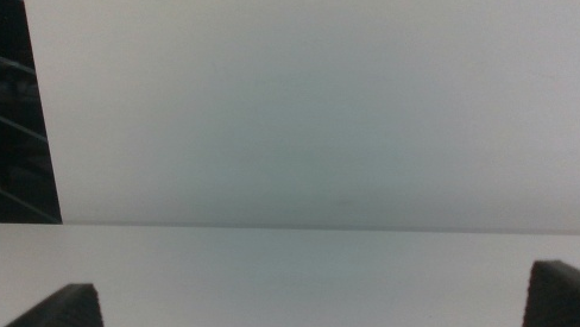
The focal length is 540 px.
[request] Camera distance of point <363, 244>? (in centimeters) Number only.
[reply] 57.0
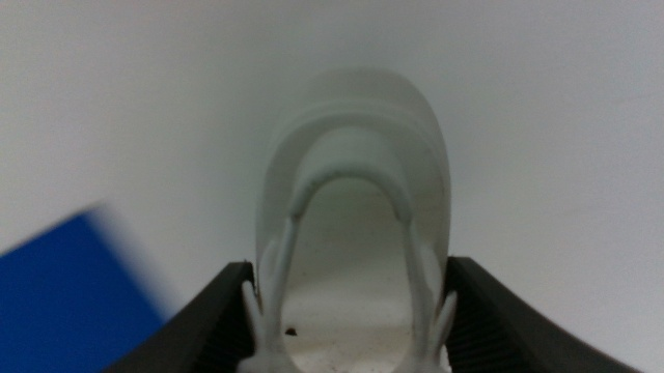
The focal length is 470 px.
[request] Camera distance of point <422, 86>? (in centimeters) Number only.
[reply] 18.4
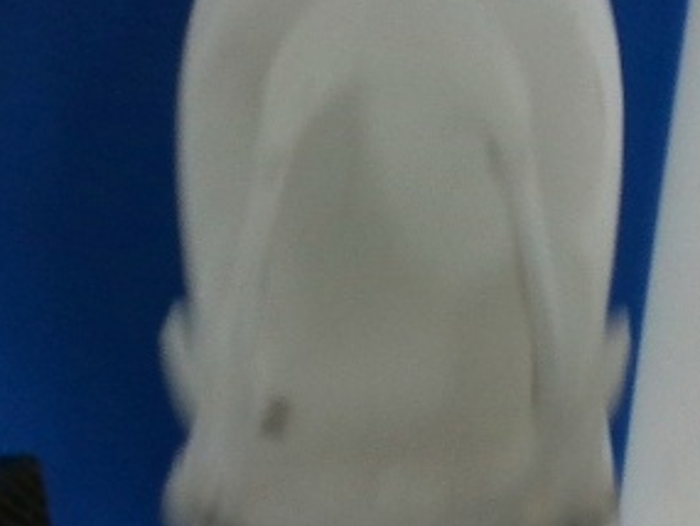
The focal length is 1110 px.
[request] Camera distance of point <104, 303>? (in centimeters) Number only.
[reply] 14.1
